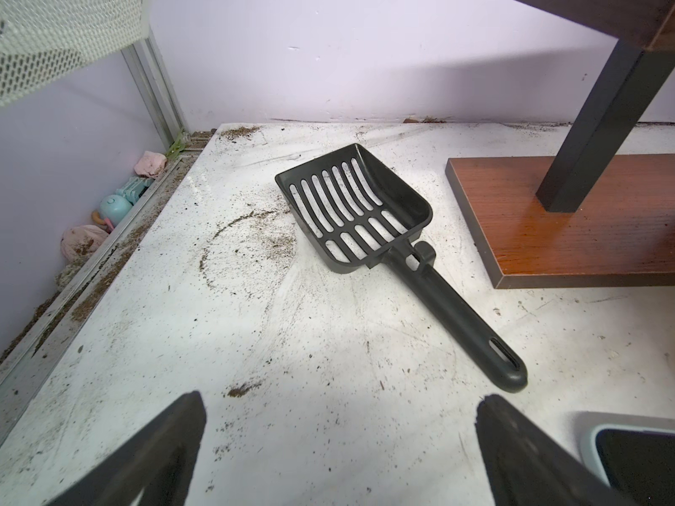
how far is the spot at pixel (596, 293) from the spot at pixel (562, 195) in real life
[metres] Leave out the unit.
0.078
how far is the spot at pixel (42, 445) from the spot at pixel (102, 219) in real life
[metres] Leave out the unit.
0.215
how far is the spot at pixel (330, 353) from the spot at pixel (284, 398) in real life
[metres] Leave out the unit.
0.037
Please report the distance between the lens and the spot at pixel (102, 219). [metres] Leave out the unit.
0.307
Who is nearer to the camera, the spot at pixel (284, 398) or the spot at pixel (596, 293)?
spot at pixel (284, 398)
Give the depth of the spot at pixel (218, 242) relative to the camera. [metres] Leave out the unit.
0.256
